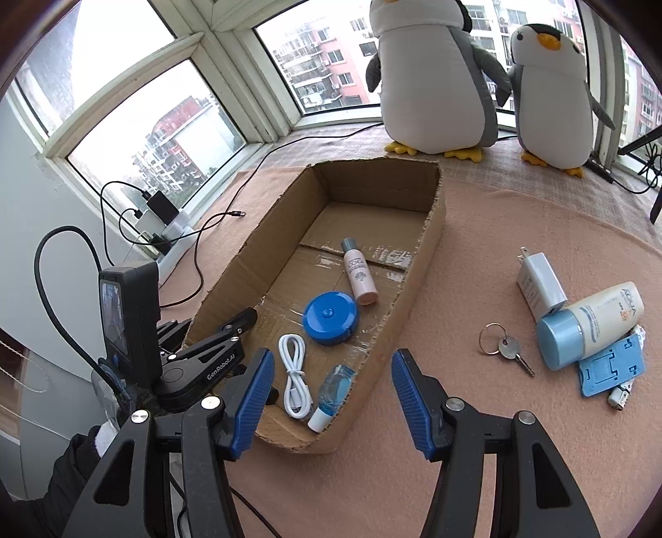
**Question:** Work out how far the pink bottle near (x=359, y=273) is from the camera's viewpoint.
**Answer:** Around 225 millimetres.

**Question:** How far are the pink bottle near (x=359, y=273) and the key near (x=507, y=348) from each other?
**Answer:** Around 142 millimetres.

**Question:** Which is nearer in depth, the round blue tape measure near (x=330, y=317) or the white charger near (x=540, y=286)?
**Answer:** The white charger.

**Question:** Of the key near (x=507, y=348) and the spot at pixel (x=212, y=147), which lies nearer to the camera?
**Answer:** The key near (x=507, y=348).

